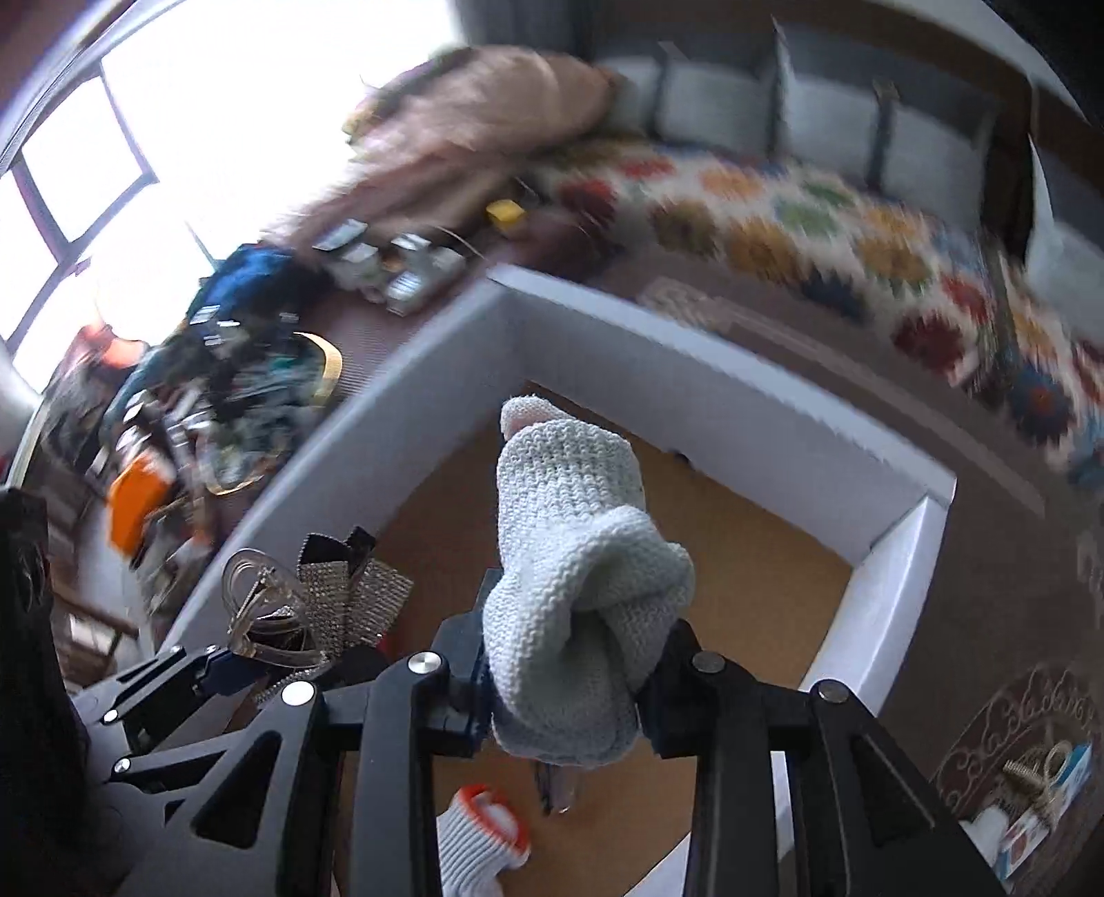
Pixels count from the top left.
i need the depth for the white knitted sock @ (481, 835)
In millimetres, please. 155 millimetres
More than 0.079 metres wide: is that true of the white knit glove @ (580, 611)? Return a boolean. False
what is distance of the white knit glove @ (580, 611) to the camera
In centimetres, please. 8.1 centimetres
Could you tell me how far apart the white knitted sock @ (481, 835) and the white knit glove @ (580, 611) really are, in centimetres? 18.0 centimetres
